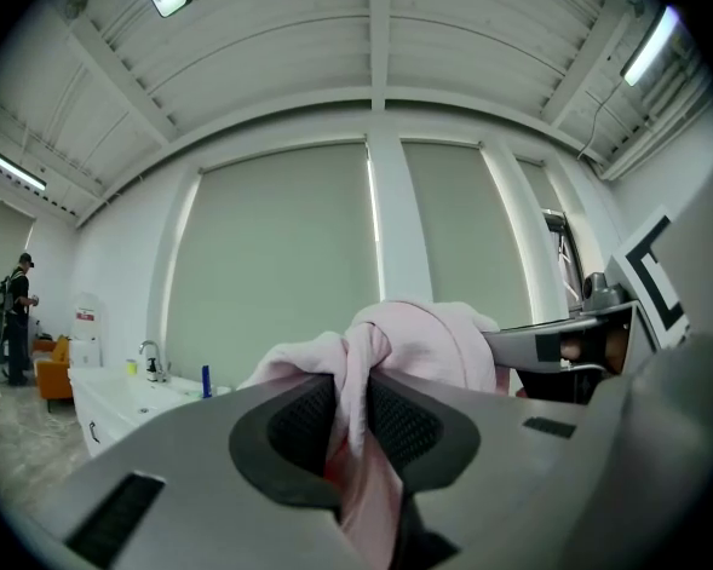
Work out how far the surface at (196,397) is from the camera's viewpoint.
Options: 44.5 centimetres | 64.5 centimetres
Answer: 64.5 centimetres
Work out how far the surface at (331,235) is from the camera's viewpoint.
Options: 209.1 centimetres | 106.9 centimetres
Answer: 106.9 centimetres
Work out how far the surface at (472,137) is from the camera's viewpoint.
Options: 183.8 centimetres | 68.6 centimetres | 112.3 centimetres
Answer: 112.3 centimetres
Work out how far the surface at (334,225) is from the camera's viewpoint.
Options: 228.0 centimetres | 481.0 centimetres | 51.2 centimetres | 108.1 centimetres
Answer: 108.1 centimetres
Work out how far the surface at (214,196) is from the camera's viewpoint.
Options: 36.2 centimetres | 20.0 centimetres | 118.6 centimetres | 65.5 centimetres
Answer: 118.6 centimetres
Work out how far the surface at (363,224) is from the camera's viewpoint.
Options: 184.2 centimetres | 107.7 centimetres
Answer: 107.7 centimetres
